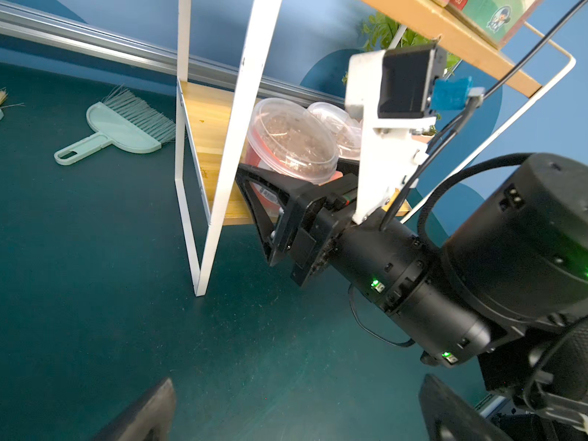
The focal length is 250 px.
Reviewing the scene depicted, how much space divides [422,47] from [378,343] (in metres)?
0.387

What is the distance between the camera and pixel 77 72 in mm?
449

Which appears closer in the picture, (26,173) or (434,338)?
(434,338)

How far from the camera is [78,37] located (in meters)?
0.398

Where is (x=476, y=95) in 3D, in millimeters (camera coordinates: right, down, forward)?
(84, -54, 117)

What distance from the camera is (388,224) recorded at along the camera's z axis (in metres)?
0.160

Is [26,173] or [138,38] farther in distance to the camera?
[138,38]

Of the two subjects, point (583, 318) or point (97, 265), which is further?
point (97, 265)

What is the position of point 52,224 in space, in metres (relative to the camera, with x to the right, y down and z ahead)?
(-0.295, 0.005, 0.305)

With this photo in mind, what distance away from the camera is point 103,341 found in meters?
0.259

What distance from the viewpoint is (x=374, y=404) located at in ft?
1.091

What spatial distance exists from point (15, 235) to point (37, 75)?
0.290 m

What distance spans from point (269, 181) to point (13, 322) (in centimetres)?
29.5

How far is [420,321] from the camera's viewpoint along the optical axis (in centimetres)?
14.0

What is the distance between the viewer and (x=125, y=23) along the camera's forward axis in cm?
44.2

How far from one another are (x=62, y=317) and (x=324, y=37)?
0.653 metres

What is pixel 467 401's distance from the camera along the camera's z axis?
1.303 feet

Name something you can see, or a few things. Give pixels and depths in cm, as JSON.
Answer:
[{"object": "seed container", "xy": [291, 138], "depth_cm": 19.4}]
